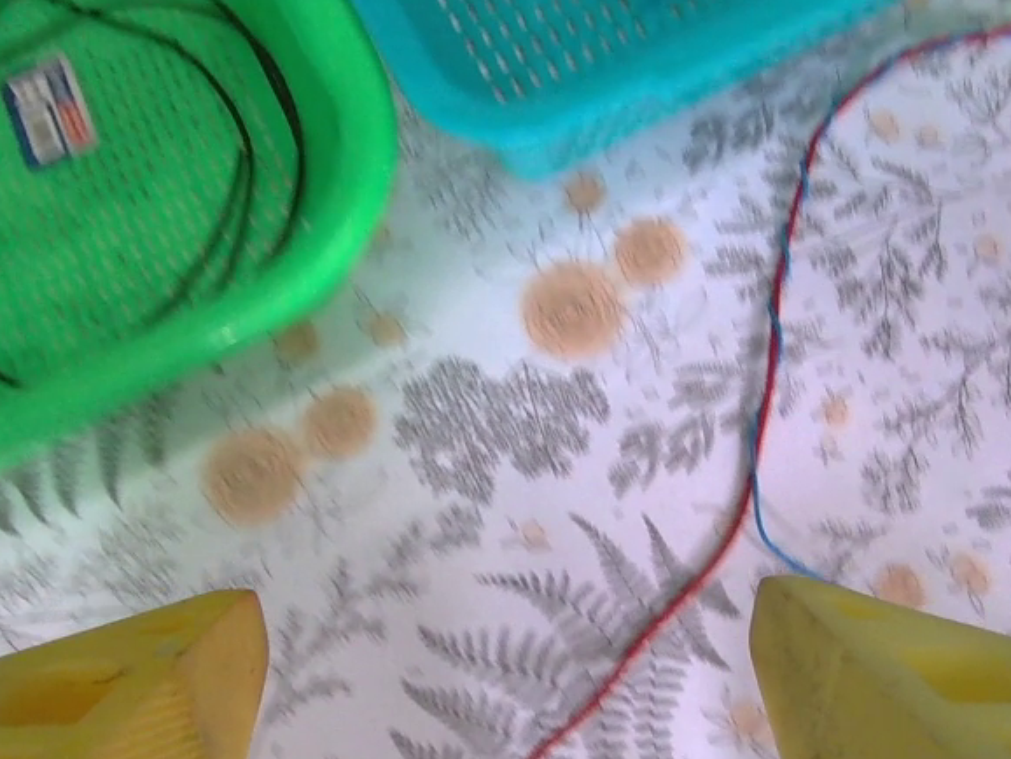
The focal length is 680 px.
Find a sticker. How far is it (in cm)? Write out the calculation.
Position in the image: (46, 105)
Edges: (14, 127), (84, 100)
Span in the image = √((84 − 14)² + (127 − 100)²) = 75 px
True span ≈ 3.5 cm
Depth = focal length × true span / span in the image = 680 × 3.5 / 75 = 31.7 cm
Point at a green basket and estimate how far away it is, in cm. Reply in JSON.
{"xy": [51, 261], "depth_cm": 29.9}
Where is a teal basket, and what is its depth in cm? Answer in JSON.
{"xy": [536, 53], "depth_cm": 31.1}
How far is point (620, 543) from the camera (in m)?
0.261
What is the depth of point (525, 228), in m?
0.294
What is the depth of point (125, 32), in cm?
32.3
